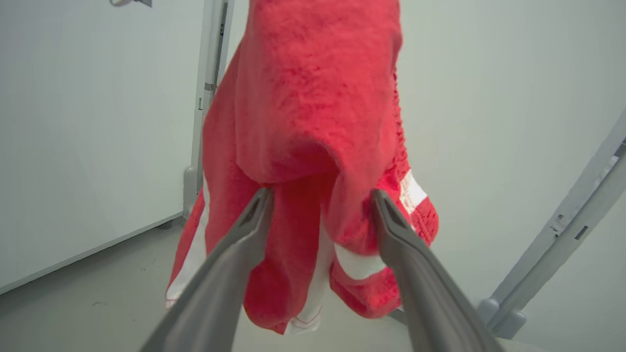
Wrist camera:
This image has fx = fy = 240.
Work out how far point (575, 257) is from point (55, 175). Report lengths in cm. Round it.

Around 111 cm.

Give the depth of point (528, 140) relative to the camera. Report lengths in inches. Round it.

I'd say 19 in.

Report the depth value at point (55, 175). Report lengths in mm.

Roughly 448 mm from the viewpoint.

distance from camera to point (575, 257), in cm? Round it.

50 cm or so.

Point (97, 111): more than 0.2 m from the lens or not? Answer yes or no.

Yes.

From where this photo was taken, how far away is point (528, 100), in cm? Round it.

The camera is 47 cm from point (528, 100).

